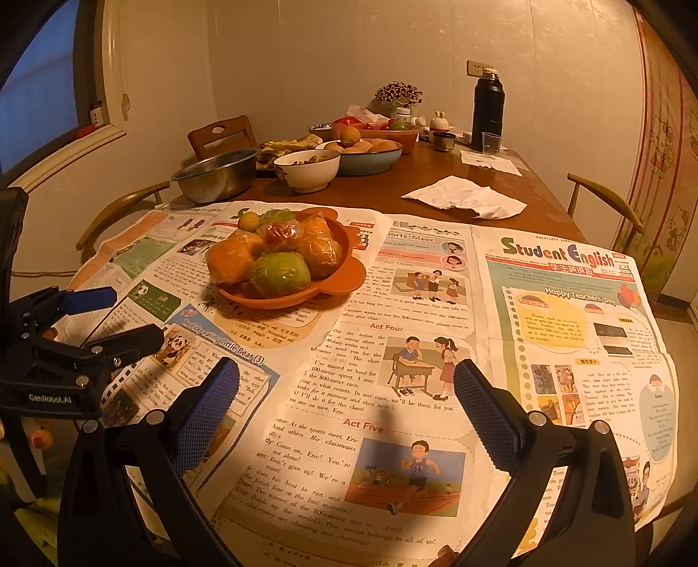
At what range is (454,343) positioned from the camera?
0.18m

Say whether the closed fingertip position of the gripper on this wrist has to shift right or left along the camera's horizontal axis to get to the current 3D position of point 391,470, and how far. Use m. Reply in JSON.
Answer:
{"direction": "right", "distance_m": 0.024}

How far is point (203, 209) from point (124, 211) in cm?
78.2

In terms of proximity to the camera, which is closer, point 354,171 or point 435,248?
point 435,248

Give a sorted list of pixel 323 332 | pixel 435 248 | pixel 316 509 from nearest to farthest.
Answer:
pixel 316 509
pixel 323 332
pixel 435 248

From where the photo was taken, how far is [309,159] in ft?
1.51

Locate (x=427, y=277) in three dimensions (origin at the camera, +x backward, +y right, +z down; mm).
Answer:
(-241, 76, -10)

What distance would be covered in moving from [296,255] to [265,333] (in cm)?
6.6

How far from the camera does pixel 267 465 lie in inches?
4.80

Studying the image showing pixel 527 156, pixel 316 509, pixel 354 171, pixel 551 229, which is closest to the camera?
pixel 316 509

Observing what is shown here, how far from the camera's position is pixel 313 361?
0.586 feet

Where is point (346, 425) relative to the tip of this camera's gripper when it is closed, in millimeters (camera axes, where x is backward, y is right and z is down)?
(-12, -1, 44)

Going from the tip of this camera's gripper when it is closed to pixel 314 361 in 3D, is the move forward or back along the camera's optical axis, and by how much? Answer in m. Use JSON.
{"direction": "forward", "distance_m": 0.049}

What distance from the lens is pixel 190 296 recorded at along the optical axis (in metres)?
0.24

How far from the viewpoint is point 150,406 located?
144mm

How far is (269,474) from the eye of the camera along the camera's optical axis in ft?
0.39

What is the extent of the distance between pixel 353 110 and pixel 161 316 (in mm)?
728

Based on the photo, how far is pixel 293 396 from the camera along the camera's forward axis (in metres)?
0.16

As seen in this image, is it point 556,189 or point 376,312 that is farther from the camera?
point 556,189

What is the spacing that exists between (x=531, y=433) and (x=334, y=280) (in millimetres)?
168

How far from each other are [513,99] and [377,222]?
112.8cm

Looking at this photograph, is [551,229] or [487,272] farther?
[551,229]

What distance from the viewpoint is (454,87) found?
2.756 feet

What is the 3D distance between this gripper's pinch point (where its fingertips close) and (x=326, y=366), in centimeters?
5.1

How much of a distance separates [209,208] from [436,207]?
378 millimetres

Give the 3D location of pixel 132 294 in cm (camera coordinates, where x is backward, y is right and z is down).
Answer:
(-24.8, -25.8, 0.8)

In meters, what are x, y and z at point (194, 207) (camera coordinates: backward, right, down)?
(-0.438, -0.290, -0.153)
